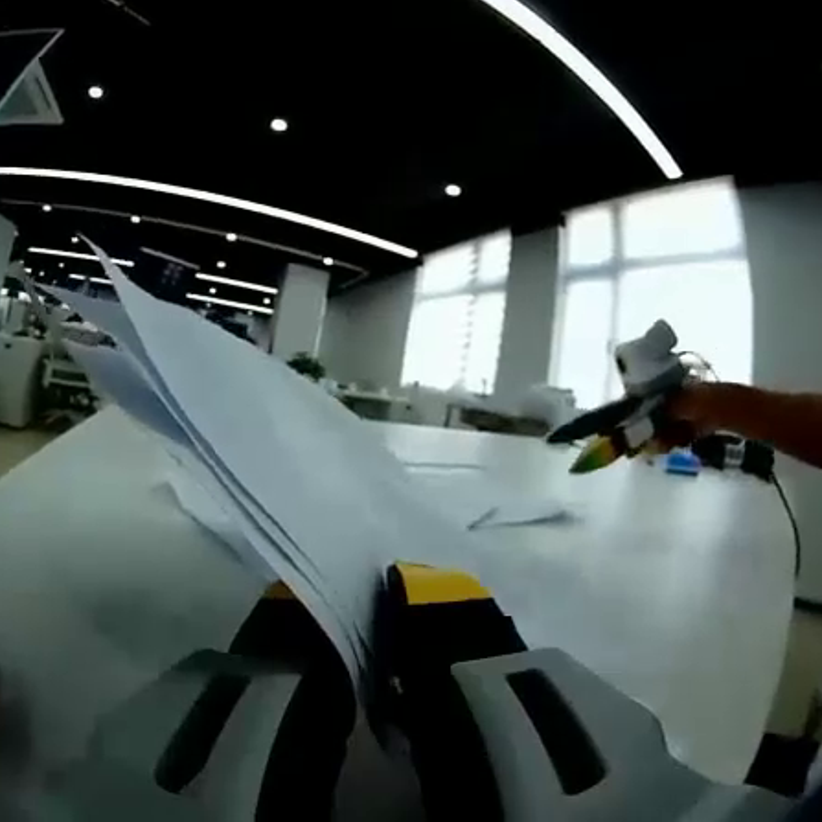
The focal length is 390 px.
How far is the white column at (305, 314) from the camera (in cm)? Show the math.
Actual span ≈ 78.0 cm
Endpoints: (274, 309), (323, 317)
Span in pixels = √((323 - 274)² + (317 - 309)²) = 50 px
Distance from the camera = focal length · actual span / span in pixels = 390 · 78.0 / 50 = 608.4 cm
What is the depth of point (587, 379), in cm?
266.9
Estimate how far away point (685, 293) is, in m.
1.960
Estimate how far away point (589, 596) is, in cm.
20.1
